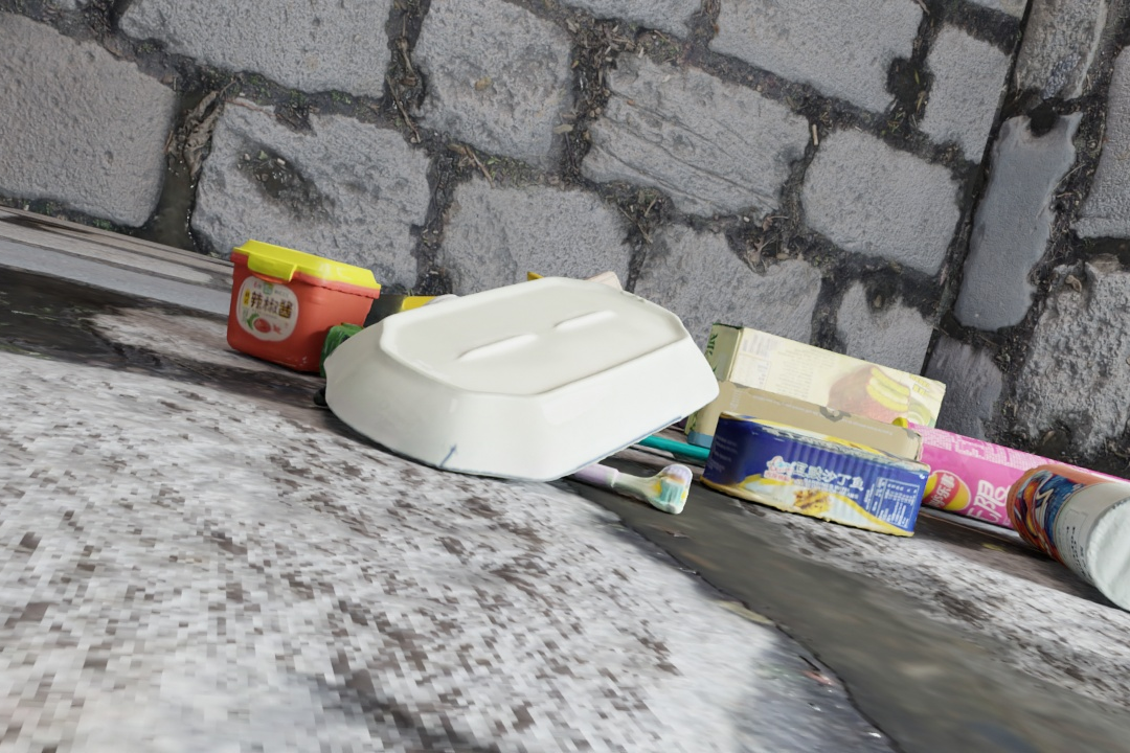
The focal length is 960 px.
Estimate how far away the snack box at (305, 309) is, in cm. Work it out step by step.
Edge pixels: (230, 256), (379, 295)
Real size: about 11.0 cm
Apparent size = sqrt((379 - 230)^2 + (295 - 256)^2) = 154 px
Depth = focal length * real size / apparent size = 960 * 11.0 / 154 = 68.6 cm
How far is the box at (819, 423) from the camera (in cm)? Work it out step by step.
Edge pixels: (688, 421), (920, 435)
Real size: about 18.3 cm
Apparent size = sqrt((920 - 688)^2 + (435 - 421)^2) = 232 px
Depth = focal length * real size / apparent size = 960 * 18.3 / 232 = 75.7 cm
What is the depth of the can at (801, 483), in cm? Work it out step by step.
Edge pixels: (709, 448), (921, 503)
Real size: about 14.3 cm
Apparent size = sqrt((921 - 709)^2 + (503 - 448)^2) = 219 px
Depth = focal length * real size / apparent size = 960 * 14.3 / 219 = 62.7 cm
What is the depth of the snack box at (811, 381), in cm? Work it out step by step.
Edge pixels: (705, 346), (941, 406)
Real size: about 23.2 cm
Apparent size = sqrt((941 - 705)^2 + (406 - 346)^2) = 244 px
Depth = focal length * real size / apparent size = 960 * 23.2 / 244 = 91.3 cm
